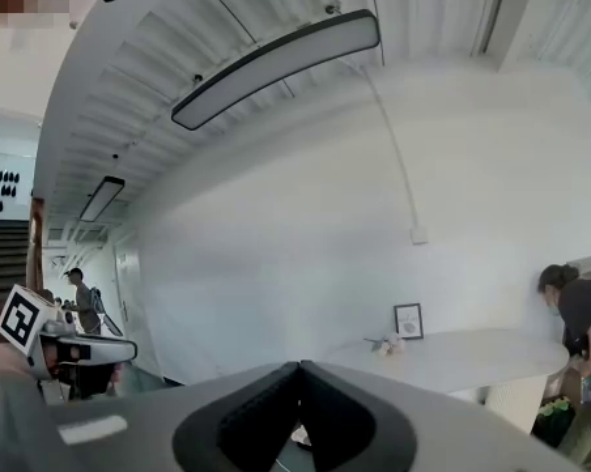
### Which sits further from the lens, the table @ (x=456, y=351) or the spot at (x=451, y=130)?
the spot at (x=451, y=130)

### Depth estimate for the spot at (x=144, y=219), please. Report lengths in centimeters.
about 235.5 cm

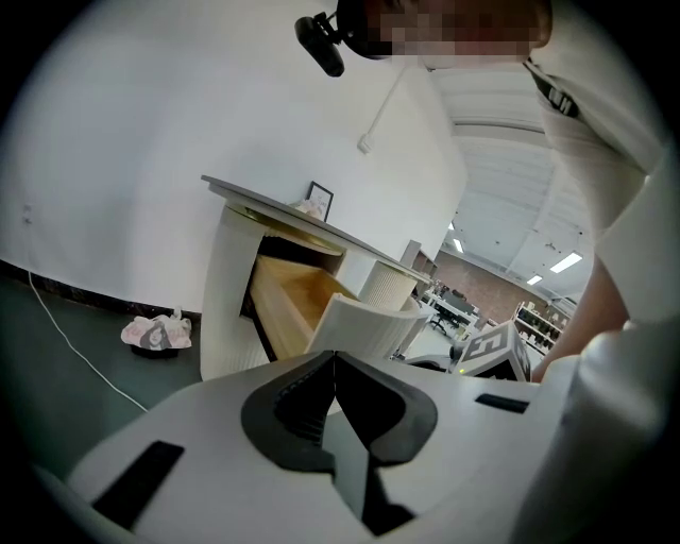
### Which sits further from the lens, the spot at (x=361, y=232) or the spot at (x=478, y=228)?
the spot at (x=478, y=228)

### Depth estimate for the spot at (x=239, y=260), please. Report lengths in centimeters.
about 31.1 cm

